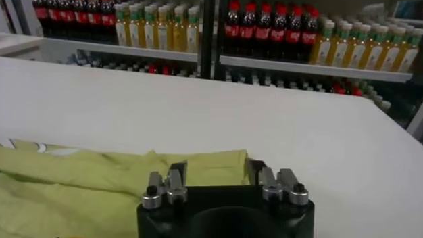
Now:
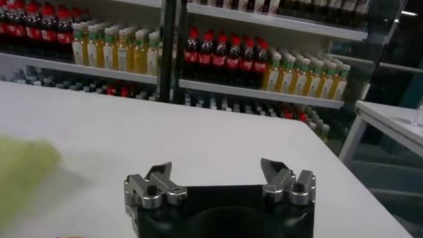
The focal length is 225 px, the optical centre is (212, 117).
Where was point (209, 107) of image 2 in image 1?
[252, 83]
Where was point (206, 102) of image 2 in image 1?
[248, 79]
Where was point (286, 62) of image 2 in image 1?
[341, 31]
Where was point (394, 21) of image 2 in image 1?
out of view
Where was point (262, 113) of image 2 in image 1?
[309, 90]
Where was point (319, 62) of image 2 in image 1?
[383, 28]
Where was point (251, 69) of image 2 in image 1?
[299, 41]
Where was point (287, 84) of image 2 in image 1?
[340, 56]
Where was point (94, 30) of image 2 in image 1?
[134, 10]
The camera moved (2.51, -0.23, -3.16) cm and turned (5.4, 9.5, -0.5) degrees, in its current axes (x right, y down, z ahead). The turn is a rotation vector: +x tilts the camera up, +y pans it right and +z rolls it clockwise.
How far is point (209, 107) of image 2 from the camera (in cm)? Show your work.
Same point in image 1: (252, 83)
Lens distortion: small
Corrected for the turn = (252, 83) rotated by (-5.4, -9.5, 0.5) degrees = (214, 105)
Parallax in x = 214 - 209 = 5 px, too small to triangulate
Depth ≈ 125.3 cm
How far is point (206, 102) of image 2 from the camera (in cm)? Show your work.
Same point in image 1: (248, 79)
Lens distortion: small
Corrected for the turn = (248, 79) rotated by (-5.4, -9.5, 0.5) degrees = (210, 101)
Parallax in x = 210 - 206 = 4 px, too small to triangulate
Depth ≈ 133.2 cm
